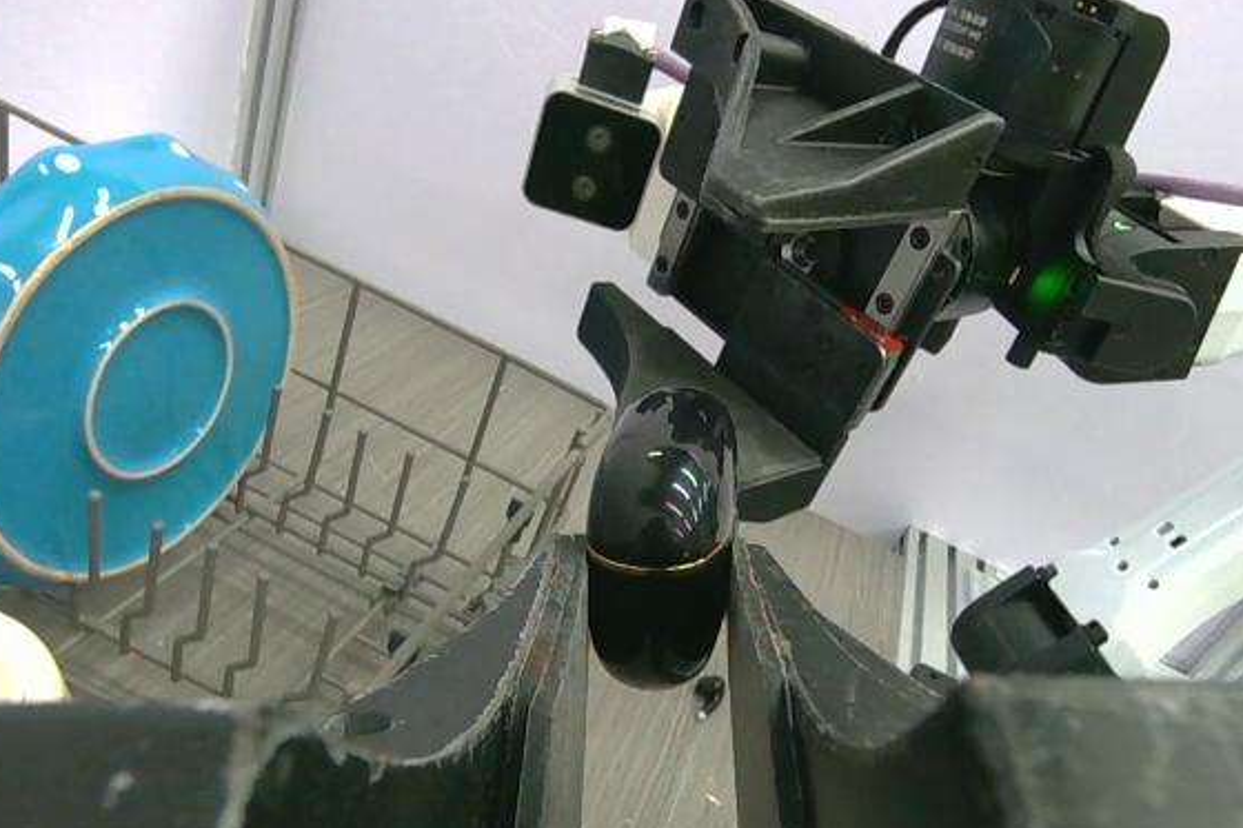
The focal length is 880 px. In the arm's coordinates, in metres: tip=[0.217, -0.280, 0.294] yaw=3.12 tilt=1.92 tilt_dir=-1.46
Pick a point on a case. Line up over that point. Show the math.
Case: pixel (660, 505)
Spot straight below the gripper: (659, 560)
Gap right in the picture ≈ -0.006 m
Gap up in the picture ≈ -0.013 m, ignoring height (the point only appears above the landing spot because of the viewpoint)
Picture right, in the arm's axes = (cos(yaw), sin(yaw)) = (cos(3.12), sin(3.12)) = (-1.000, 0.022)
Picture up, in the arm's axes = (-sin(yaw), cos(yaw)) = (-0.022, -1.000)
Move = gap right × picture right + gap up × picture up = -0.006 × (-1.000, 0.022) + (-0.013) × (-0.022, -1.000) = (0.006, 0.013) m
Target = tip + move = (0.217, -0.280) + (0.006, 0.013) = (0.223, -0.267) m
Length of the move = √(0.006² + 0.013²) = 0.014 m
Already lined up (within 0.02 m)? 0.014 < 0.02, so yes
